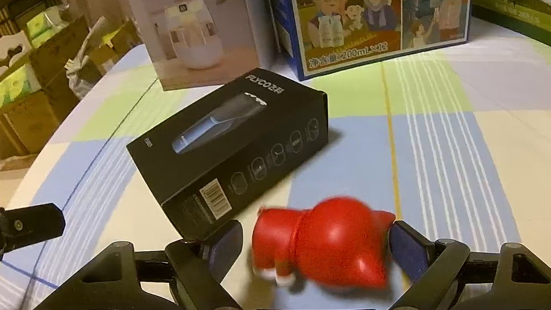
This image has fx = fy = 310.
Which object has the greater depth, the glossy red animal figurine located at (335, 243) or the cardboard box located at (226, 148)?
The cardboard box.
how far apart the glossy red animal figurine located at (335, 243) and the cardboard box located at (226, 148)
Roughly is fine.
Approx. 4in.
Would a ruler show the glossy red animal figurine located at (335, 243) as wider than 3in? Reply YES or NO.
NO.
